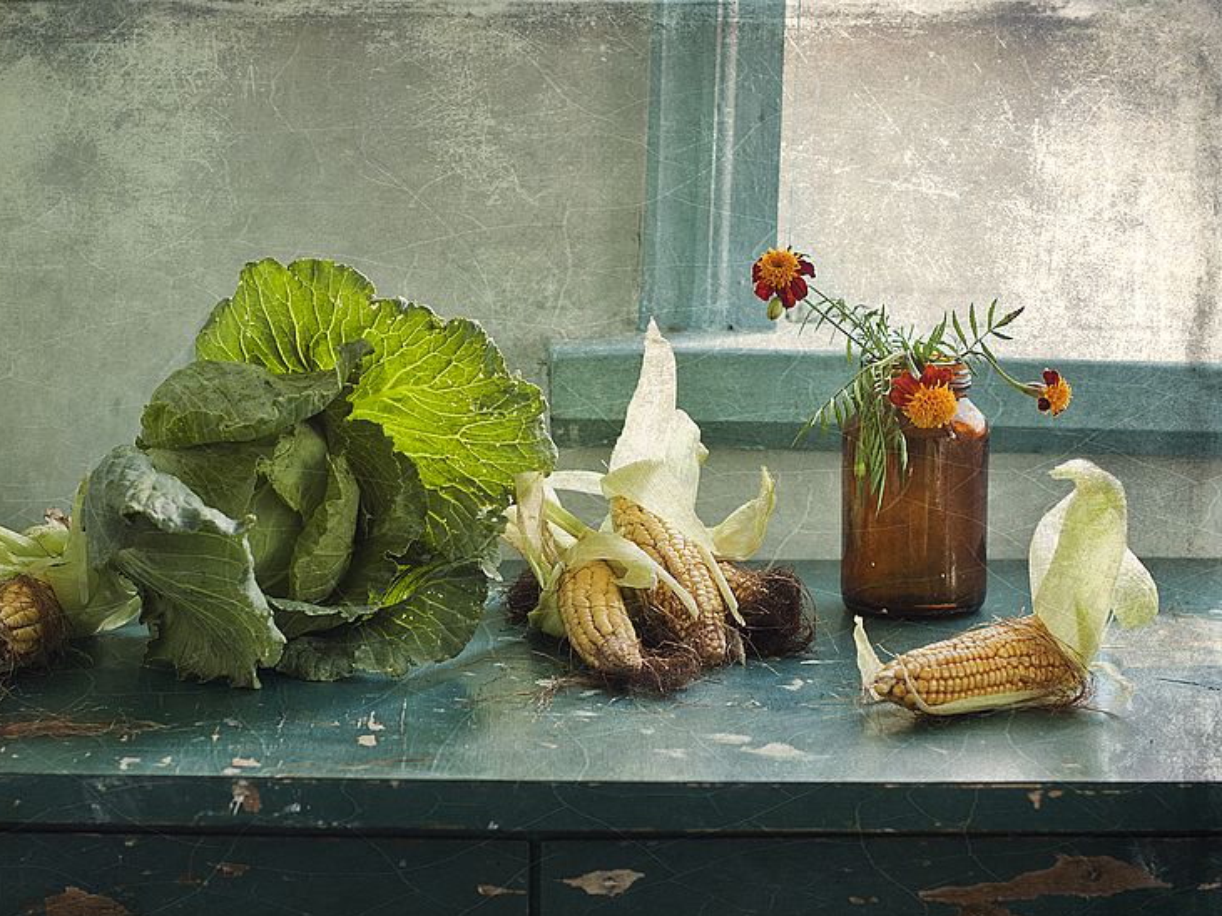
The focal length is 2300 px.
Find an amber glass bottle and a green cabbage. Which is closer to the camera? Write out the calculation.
Amber glass bottle: pixel (921, 520), depth ≈ 155.5 cm
Green cabbage: pixel (316, 483), depth ≈ 138.9 cm
Depths: 138.9 < 155.5
Closer: green cabbage
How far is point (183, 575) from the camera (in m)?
1.314
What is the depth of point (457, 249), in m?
1.694
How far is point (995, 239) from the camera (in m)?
1.691
